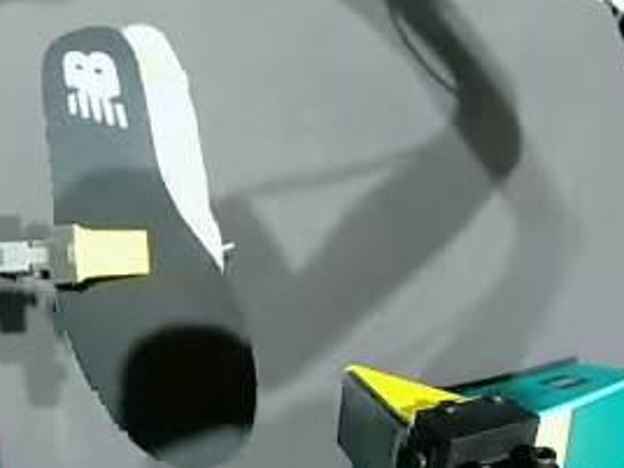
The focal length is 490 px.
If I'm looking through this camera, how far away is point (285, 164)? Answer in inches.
20.9in
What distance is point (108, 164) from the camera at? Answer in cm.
24.0cm
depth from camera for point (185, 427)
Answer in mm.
232mm
